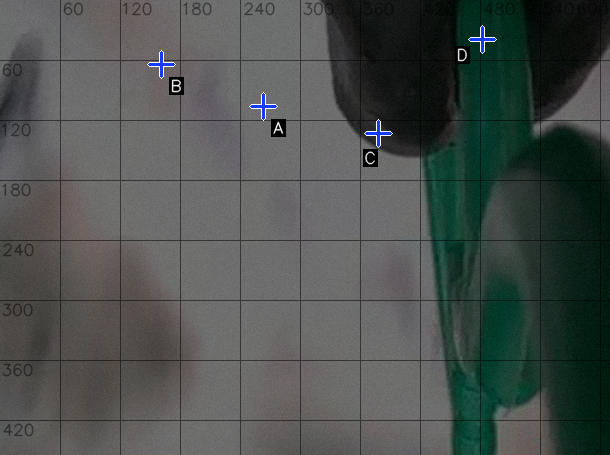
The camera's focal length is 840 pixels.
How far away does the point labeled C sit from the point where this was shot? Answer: 8.5cm
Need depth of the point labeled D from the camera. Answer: 6.4cm
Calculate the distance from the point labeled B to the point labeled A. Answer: 12.3cm
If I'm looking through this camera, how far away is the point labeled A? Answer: 93.7cm
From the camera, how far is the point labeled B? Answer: 95.2cm
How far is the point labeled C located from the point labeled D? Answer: 2.2cm
